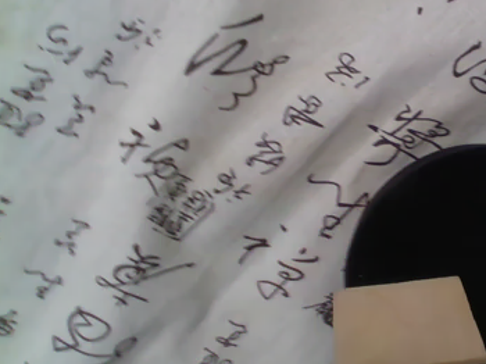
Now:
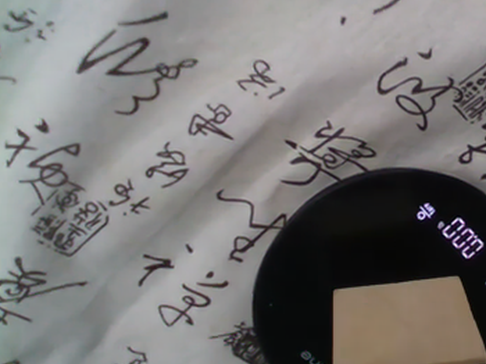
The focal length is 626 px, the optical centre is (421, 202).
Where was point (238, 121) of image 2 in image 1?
[327, 110]
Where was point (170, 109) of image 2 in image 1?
[266, 102]
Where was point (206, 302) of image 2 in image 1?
[299, 276]
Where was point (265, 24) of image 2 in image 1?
[349, 18]
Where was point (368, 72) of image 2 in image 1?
[445, 58]
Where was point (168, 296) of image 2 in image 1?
[266, 272]
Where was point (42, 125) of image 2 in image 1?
[154, 124]
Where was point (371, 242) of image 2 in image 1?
[450, 215]
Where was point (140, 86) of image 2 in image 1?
[240, 84]
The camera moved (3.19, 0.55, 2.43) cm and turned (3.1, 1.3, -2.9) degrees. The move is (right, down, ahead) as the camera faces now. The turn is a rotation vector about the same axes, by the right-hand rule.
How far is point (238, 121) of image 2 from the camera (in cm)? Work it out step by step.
Same point in image 1: (327, 110)
Lens distortion: small
With the camera's turn undone = (327, 110) rotated by (-3.1, -1.3, 2.9) degrees = (317, 139)
Disparity in x = 317 - 238 = 79 px
Pixels from centre = 317 - 421 = -104 px
Depth = (focal length * move right - pixels from centre * move ahead) / disparity = (626 * 3.19 - (-104) * 2.43) / 79 = (1996.94 - (-252.72)) / 79 = 2249.66 / 79 = 28.5 cm
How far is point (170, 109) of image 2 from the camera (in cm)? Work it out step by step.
Same point in image 1: (266, 102)
Lens distortion: small
With the camera's turn undone = (266, 102) rotated by (-3.1, -1.3, 2.9) degrees = (256, 128)
Disparity in x = 256 - 170 = 86 px
Pixels from centre = 256 - 421 = -165 px
Depth = (focal length * move right - pixels from centre * move ahead) / disparity = (626 * 3.19 - (-165) * 2.43) / 86 = (1996.94 - (-400.95)) / 86 = 2397.89 / 86 = 27.9 cm
